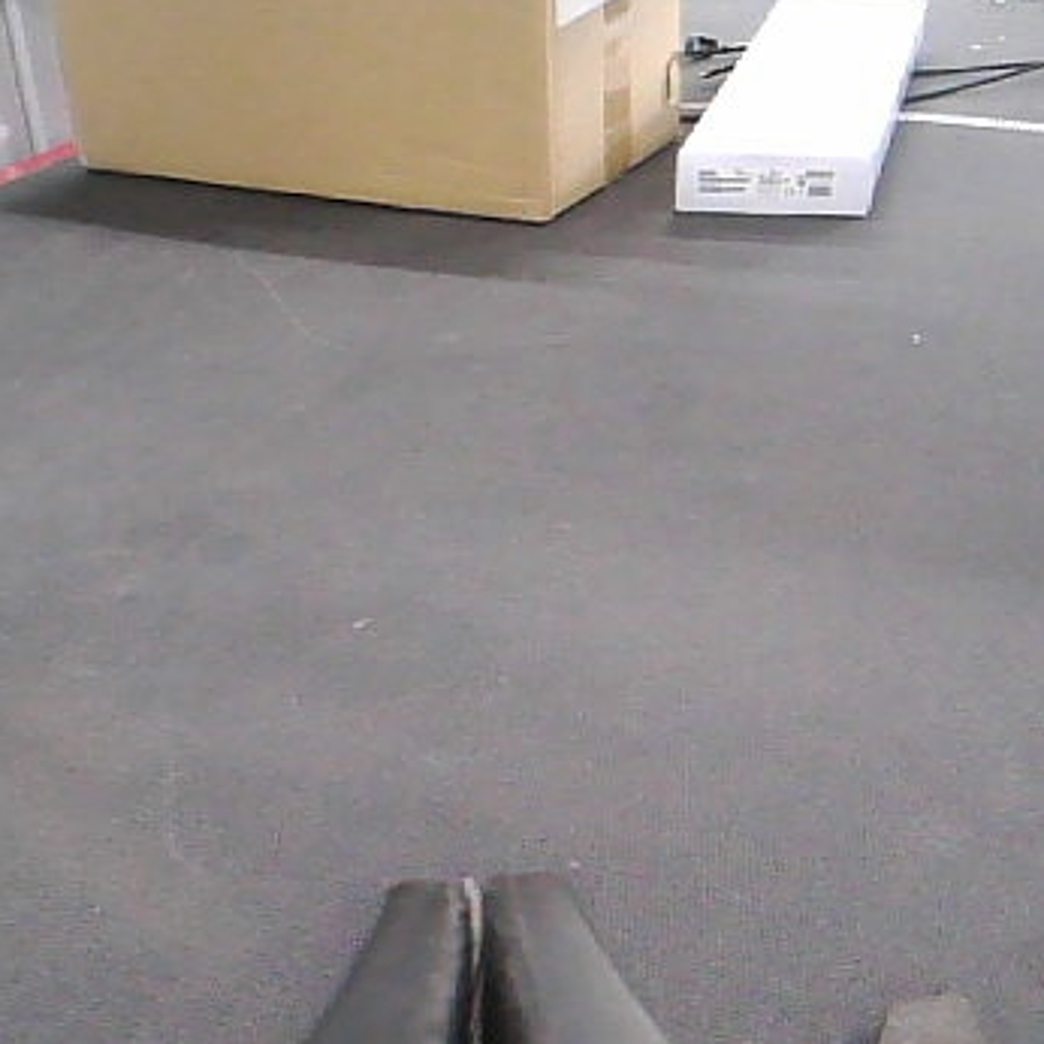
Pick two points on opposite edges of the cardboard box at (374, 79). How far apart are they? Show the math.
Actual size ≈ 49.4 cm
Edge pixels: (67, 79), (668, 79)
Apparent size = 668 − 67 = 601 px
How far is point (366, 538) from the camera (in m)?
0.708
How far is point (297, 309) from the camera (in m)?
0.980
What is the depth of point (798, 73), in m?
1.233
